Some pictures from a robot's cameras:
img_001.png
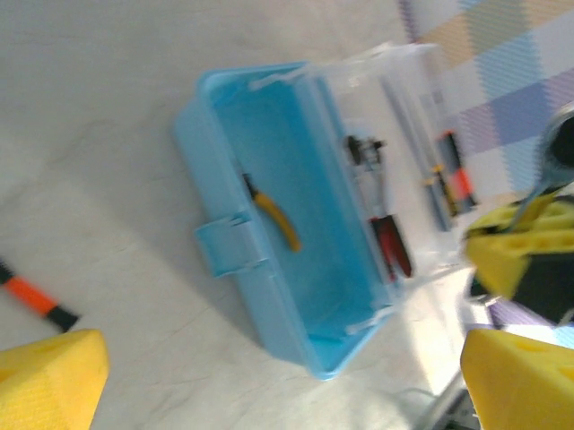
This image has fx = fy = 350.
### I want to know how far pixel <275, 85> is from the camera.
36.1 centimeters

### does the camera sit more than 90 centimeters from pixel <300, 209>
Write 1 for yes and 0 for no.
0

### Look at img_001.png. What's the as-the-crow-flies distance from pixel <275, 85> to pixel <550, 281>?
28.5 centimeters

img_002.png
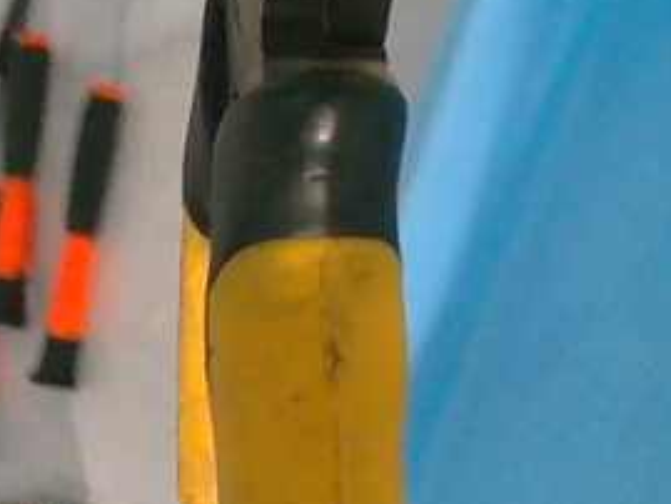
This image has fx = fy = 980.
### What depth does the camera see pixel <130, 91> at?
30.8 centimeters

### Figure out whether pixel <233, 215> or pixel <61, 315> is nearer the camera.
pixel <233, 215>

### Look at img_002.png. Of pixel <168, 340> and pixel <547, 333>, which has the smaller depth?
pixel <547, 333>

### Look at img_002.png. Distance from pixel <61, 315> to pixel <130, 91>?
7.3 centimeters

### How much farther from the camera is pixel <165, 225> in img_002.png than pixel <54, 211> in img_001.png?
5.0 centimeters

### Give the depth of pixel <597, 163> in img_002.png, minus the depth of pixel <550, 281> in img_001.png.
5.5 centimeters

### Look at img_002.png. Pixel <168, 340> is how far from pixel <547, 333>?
11.5 centimeters

